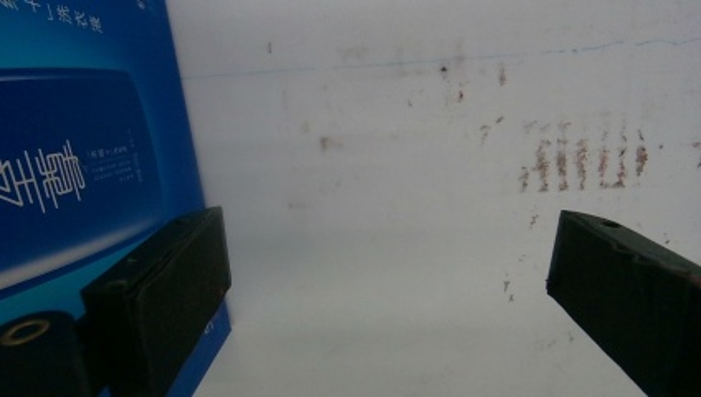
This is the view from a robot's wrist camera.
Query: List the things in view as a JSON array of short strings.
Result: ["blue package with white characters", "white surface with brown marks", "two black gripper fingers"]
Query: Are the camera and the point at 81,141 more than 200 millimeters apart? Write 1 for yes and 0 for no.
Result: 0
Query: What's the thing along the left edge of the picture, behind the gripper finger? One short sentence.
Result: It's a blue package with white Chinese-style characters printed on it.
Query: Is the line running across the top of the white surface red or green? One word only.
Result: Blue
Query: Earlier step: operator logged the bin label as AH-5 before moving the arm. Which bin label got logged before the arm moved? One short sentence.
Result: The logged bin label was AH-5.
